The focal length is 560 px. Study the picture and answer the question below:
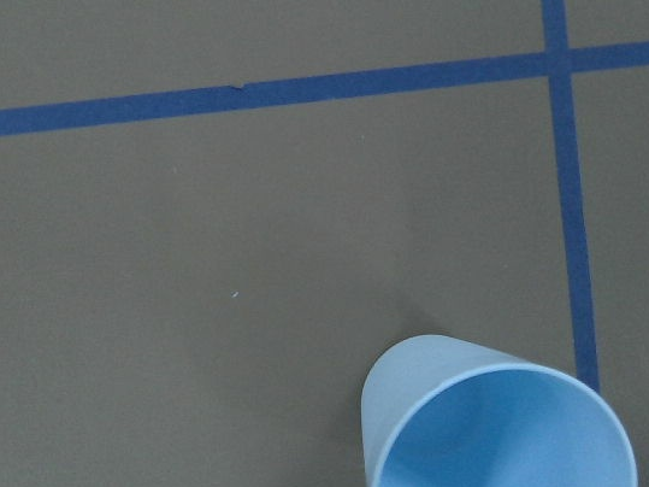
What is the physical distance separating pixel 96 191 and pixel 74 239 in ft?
0.07

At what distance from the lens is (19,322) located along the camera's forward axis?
22.5cm

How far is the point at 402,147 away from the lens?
233 millimetres

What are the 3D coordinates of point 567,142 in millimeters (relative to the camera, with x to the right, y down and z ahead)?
(104, -43, 239)

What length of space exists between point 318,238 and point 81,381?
114 millimetres

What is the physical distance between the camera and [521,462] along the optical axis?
8.42 inches

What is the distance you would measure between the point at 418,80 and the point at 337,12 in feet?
0.14

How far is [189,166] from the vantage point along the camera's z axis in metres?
0.23

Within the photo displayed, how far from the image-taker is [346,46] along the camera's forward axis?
0.23 metres

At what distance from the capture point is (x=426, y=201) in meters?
0.24

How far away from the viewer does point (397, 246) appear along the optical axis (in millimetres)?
236

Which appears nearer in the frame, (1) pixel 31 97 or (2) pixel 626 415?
(1) pixel 31 97

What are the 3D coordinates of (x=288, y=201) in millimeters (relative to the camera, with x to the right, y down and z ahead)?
(-15, -17, 231)

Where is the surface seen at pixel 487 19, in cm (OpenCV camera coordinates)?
(6.7, -9.3, 23.3)

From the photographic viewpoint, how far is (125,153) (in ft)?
0.74

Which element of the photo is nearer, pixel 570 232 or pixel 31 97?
pixel 31 97

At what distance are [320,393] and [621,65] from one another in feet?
0.62

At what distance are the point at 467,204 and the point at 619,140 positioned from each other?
7.2 centimetres

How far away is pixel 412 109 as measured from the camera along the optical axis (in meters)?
0.23

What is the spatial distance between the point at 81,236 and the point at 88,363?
0.05 metres
